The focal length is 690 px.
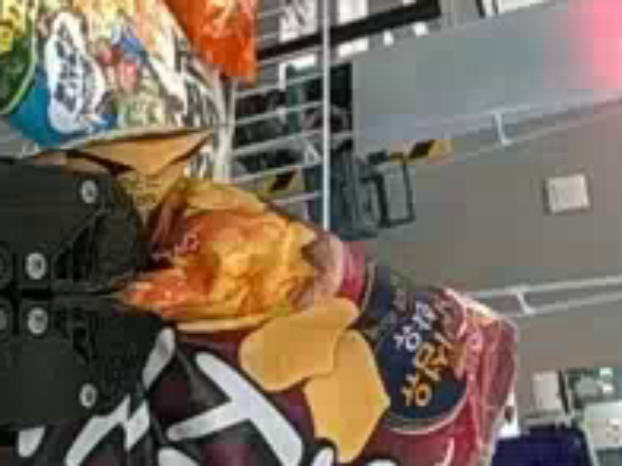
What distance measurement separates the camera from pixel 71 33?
1.163ft

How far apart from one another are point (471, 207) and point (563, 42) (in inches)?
25.32

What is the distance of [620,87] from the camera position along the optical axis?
2.32m

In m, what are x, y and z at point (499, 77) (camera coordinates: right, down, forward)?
(0.680, -0.555, 2.457)

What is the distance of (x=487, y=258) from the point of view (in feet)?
7.38

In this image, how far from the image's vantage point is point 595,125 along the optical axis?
228.4 centimetres

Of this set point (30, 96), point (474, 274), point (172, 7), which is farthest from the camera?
point (474, 274)

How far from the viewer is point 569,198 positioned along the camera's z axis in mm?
2211

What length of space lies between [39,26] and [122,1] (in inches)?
2.96

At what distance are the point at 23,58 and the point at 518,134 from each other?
230.9 centimetres

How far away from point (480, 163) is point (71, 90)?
2.19 m

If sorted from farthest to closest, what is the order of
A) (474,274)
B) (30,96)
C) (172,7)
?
1. (474,274)
2. (172,7)
3. (30,96)

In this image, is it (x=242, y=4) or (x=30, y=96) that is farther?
(x=242, y=4)

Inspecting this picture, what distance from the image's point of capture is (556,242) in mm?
2171

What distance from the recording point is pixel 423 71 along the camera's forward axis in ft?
8.43

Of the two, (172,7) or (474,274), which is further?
(474,274)

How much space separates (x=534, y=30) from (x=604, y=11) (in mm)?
232

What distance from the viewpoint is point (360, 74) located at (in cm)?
267.4

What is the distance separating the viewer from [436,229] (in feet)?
7.79

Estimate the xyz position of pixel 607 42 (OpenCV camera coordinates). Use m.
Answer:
(1.000, -0.641, 2.273)

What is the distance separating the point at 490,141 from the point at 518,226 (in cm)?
37.3

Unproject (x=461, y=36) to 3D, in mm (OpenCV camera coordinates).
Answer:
(543, -699, 2473)
